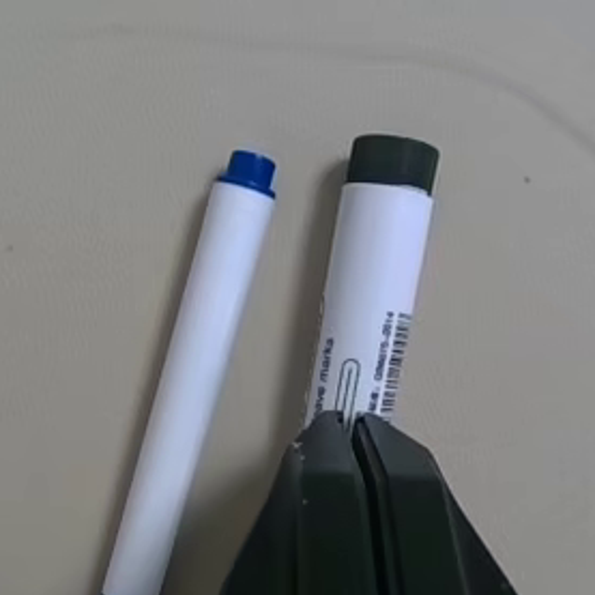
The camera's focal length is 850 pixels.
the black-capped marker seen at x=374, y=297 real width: 14 mm.
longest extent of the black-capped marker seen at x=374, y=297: 44 mm.
